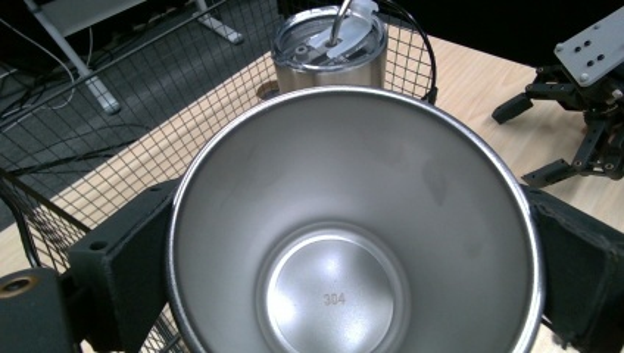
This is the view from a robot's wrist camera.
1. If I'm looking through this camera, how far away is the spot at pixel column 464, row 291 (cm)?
8.8 cm
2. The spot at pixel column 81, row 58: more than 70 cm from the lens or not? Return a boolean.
True
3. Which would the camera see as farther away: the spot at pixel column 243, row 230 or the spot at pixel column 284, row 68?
The spot at pixel column 284, row 68
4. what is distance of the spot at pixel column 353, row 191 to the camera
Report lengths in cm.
11.3 cm
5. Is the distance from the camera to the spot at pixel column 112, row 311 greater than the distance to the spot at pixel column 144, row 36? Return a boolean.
False
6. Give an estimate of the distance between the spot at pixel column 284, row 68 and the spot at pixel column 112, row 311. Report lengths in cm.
20.4 cm
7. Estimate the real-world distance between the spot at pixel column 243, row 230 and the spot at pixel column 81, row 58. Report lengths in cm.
219.6 cm
